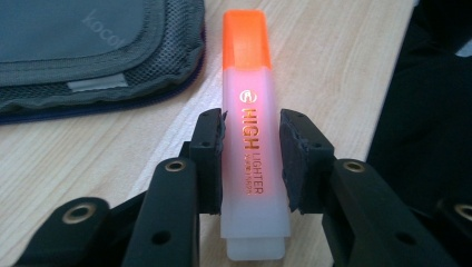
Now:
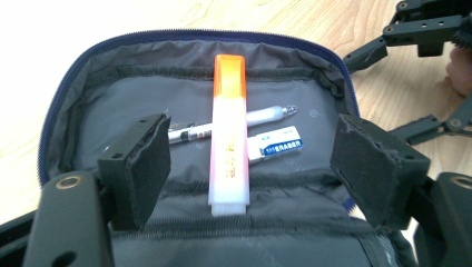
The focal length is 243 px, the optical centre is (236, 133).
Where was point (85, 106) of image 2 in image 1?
out of view
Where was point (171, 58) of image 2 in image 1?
out of view
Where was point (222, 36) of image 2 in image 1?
out of view
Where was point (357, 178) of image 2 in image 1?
on the gripper
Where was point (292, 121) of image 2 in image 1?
out of view
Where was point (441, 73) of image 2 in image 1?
out of view
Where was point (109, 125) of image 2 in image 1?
out of view
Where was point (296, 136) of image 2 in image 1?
out of view
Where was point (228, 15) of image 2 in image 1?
out of view
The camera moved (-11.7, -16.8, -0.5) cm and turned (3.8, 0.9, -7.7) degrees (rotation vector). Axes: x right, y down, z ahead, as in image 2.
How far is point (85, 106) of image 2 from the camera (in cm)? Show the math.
In image 1: out of view, so can't triangulate
Depth by eye ≈ 17.8 cm
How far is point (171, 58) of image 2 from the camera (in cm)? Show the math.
In image 1: out of view, so can't triangulate
Depth by eye ≈ 20.1 cm
